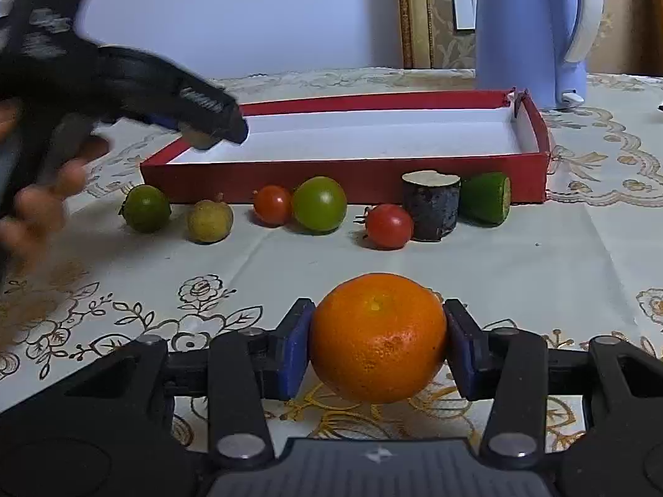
Once the picture is rotated 180 degrees, which would have the larger top-origin y pixel value, the green fruit at (319, 201) or the blue kettle?
The blue kettle.
Between the blue kettle and the image centre, which has the larger pixel x-coordinate, the object or the centre?
The object.
From the camera's viewpoint, would 'go right of the green fruit at (319, 201)' be a good hint for finding the blue kettle?
Yes.
Suppose a haze effect is added that grows stronger toward the top of the picture; which of the orange at (377, 329) or the blue kettle looks hazier?
The blue kettle.
To touch the orange at (377, 329), would the camera have to travel farther than the blue kettle is from it?
No.
